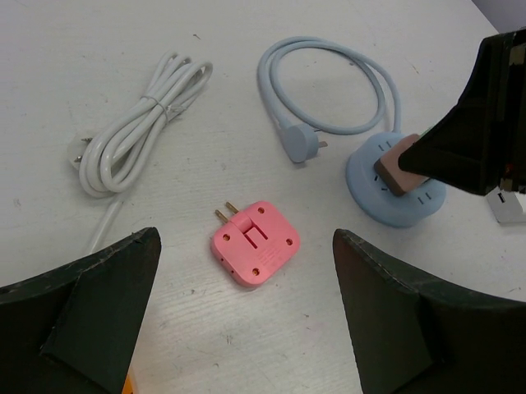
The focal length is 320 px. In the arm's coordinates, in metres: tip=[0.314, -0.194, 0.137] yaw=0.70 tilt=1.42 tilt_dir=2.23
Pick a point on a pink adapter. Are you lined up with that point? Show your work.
Pink adapter: pixel (256, 241)
Spot straight below the gripper: (204, 297)
Error right in the image ≈ 0.037 m
Error up in the image ≈ 0.044 m
Image right, in the arm's axes = (cos(yaw), sin(yaw)) = (cos(0.70), sin(0.70)) = (0.765, 0.644)
Image up, in the arm's axes = (-sin(yaw), cos(yaw)) = (-0.644, 0.765)
Move = error right × image right + error up × image up = 0.037 × (0.765, 0.644) + 0.044 × (-0.644, 0.765) = (0.000, 0.057) m
Goal = tip + move = (0.314, -0.194) + (0.000, 0.057) = (0.314, -0.137) m
Length of the move = √(0.000² + 0.057²) = 0.057 m
Lined up (within 0.02 m)? 0.057 ≥ 0.02, so no
